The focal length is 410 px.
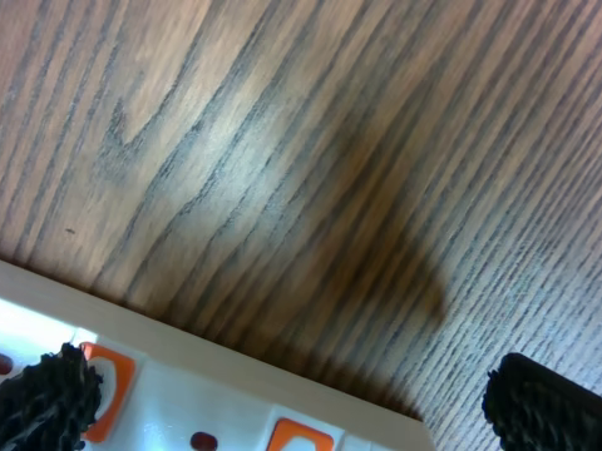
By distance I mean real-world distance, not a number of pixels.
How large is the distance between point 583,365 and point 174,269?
121 millimetres

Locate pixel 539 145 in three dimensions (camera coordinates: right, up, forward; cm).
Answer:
(6.3, 2.1, 10.6)

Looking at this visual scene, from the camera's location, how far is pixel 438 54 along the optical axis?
10.3cm

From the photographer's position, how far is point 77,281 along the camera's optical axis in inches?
4.71

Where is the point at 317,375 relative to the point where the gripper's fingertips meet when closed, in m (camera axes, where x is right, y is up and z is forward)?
(0.005, -0.010, 0.026)

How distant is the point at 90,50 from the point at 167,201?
4.5 cm

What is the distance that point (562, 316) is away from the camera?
0.373 ft

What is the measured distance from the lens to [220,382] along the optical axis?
10.4 cm

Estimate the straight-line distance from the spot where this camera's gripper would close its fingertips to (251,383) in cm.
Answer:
1.9

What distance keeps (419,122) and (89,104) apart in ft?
0.29

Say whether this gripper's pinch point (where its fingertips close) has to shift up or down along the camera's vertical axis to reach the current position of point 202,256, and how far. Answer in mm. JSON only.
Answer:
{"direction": "up", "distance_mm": 26}

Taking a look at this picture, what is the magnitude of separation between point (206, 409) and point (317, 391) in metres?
0.03

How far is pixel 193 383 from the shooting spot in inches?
4.04

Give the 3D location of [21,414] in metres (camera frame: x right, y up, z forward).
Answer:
(-0.048, -0.032, 0.069)

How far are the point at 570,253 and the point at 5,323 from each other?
0.491ft

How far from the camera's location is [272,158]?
0.11 metres

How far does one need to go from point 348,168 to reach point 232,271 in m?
0.04

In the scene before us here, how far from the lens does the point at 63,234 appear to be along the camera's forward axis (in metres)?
0.12

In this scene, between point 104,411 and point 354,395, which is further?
point 354,395

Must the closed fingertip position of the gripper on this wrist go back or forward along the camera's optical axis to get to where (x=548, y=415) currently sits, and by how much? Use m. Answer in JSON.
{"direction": "back", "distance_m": 0.018}

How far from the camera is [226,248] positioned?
0.12m

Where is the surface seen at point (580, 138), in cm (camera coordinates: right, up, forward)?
(7.3, 2.3, 10.5)

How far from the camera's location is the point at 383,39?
10.3cm
